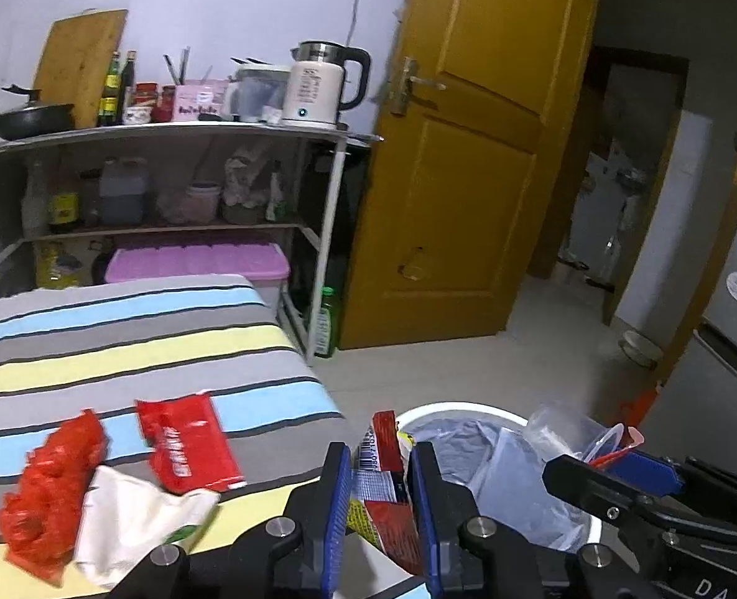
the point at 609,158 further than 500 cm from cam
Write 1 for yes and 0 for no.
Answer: 0
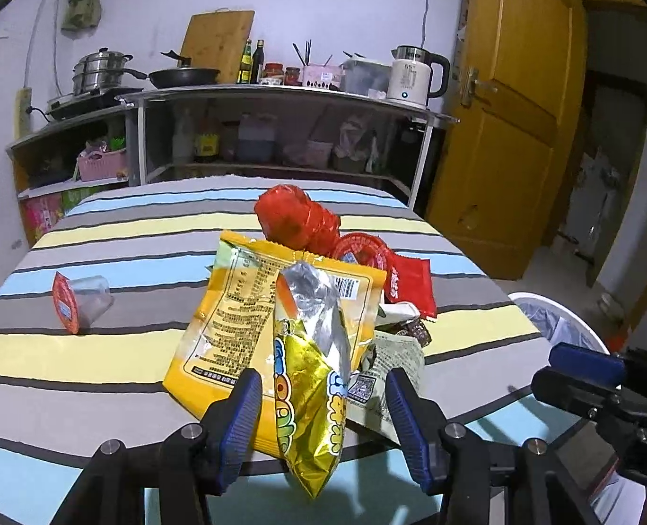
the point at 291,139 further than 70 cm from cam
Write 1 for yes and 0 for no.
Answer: 1
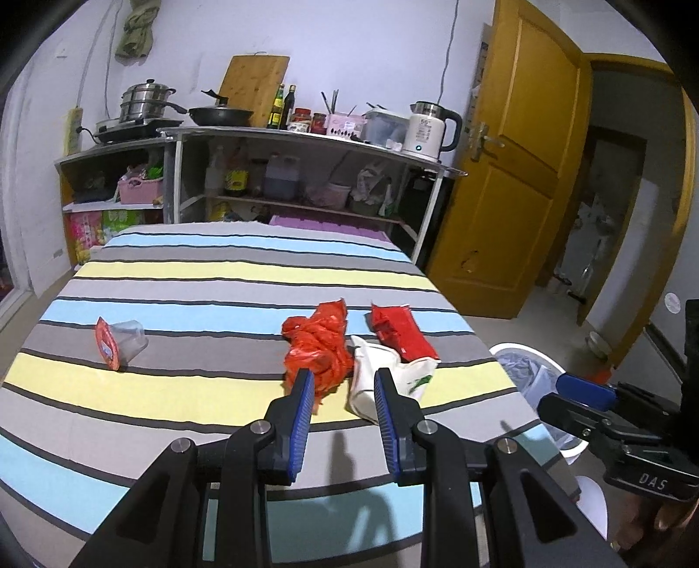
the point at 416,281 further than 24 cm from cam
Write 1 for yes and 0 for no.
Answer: 1
